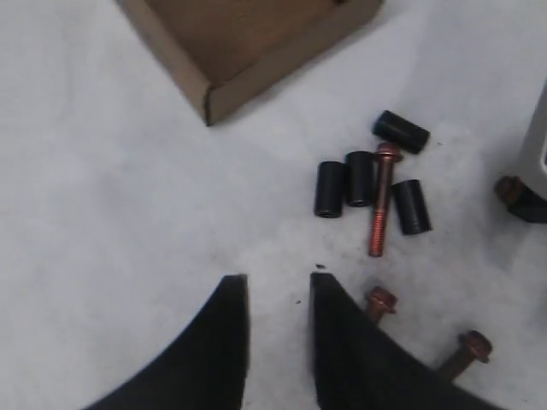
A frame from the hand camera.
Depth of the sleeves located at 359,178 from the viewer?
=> 0.263m.
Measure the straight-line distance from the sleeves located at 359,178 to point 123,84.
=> 0.162m.
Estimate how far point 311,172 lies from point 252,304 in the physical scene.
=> 0.091m.
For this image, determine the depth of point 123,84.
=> 0.274m.
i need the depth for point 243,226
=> 0.260m.
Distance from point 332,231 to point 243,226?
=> 0.056m.
